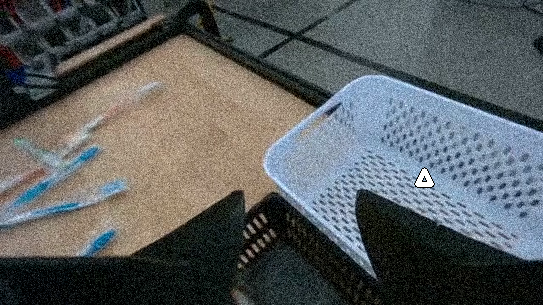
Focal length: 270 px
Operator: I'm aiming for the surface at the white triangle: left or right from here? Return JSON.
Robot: {"estimate": "right"}
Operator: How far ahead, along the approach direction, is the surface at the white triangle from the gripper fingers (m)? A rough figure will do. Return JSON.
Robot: {"estimate_m": 0.15}
